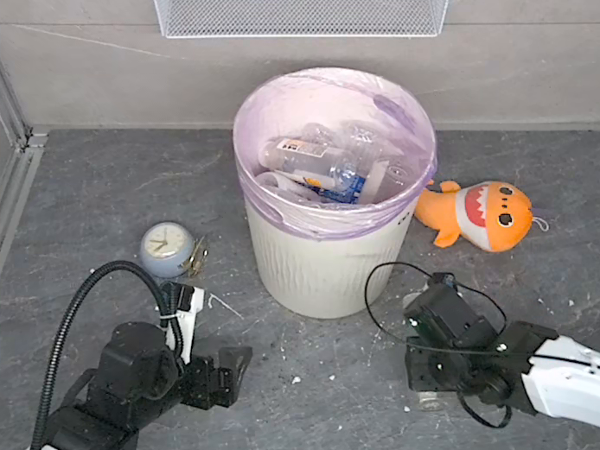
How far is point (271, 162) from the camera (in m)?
0.927
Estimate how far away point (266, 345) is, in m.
0.949
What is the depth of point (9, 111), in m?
1.209
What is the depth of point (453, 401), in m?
0.894
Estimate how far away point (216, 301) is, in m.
0.991
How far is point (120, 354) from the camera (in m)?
0.626
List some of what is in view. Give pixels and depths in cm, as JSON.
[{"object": "orange shark plush toy", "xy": [489, 217], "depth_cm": 99.9}, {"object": "pink bin liner bag", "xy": [322, 154], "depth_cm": 84.9}]
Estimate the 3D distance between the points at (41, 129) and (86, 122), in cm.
9.3
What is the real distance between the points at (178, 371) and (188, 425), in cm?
18.4
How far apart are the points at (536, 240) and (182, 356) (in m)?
0.643
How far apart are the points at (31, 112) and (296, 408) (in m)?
0.768
